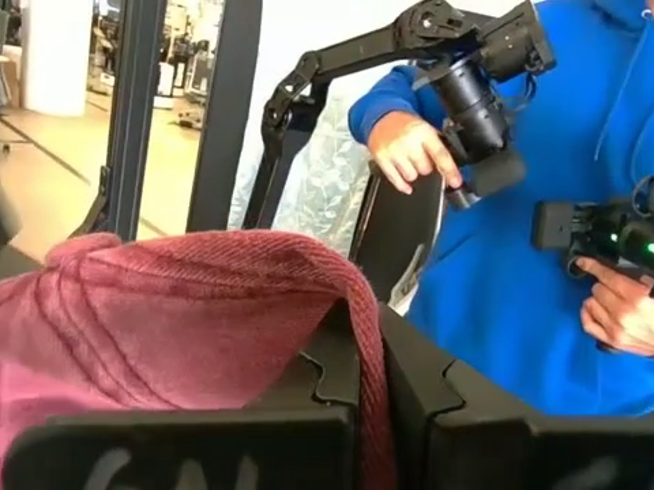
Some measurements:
What's farther from the viewpoint: the surface at x=423, y=213 or the surface at x=307, y=370? Answer: The surface at x=423, y=213
Find the depth of the surface at x=190, y=244. Answer: 0.12 m
Is the surface at x=507, y=259 nearer than 0.4 m to the camera or not? Yes or no? Answer: No
Work out how far the surface at x=356, y=242 is from the camera's viewpoint. Answer: 2.52 m
Is the surface at x=316, y=165 less than 1 m away from where the picture was taken? Yes or no? Answer: No
Length of the straight line joining the surface at x=316, y=165 and the surface at x=307, y=370? Answer: 2.45 m
Report the depth value at the surface at x=237, y=55. Answer: 2.26 m
